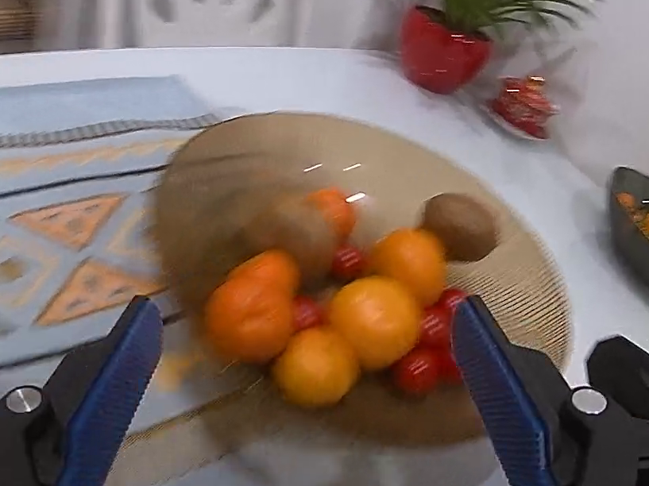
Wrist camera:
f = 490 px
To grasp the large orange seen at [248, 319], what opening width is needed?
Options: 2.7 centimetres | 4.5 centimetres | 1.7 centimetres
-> 4.5 centimetres
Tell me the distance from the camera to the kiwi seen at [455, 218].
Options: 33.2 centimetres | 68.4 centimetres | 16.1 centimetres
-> 33.2 centimetres
